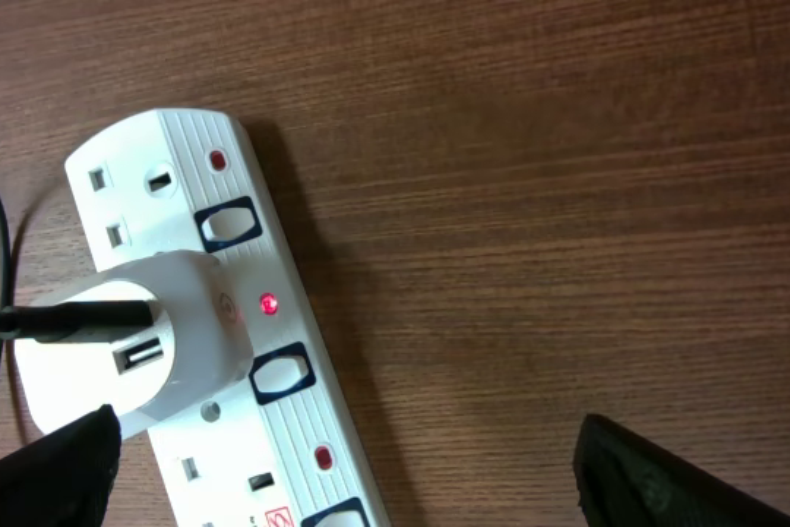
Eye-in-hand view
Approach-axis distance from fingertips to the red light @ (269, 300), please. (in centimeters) 7.2cm in the pointing direction.
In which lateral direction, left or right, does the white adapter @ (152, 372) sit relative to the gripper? The white adapter @ (152, 372)? left.
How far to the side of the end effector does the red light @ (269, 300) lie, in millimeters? I'd say 27mm to the left.
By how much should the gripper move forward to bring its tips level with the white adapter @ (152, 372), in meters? I'd say 0.031m.
